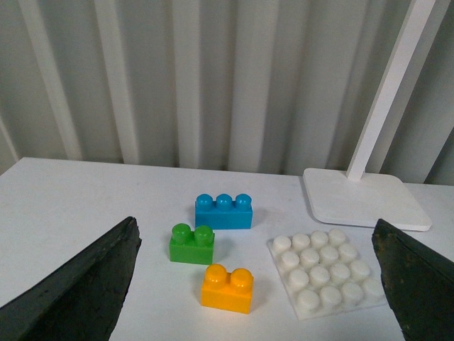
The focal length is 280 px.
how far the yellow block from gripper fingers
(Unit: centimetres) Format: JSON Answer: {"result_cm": 28.1}
